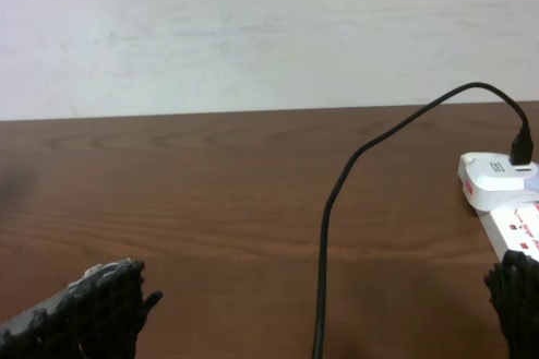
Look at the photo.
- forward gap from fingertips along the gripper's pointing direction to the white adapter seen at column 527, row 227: 175 mm
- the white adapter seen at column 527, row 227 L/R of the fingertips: Right
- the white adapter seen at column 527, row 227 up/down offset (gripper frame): Down 102 mm
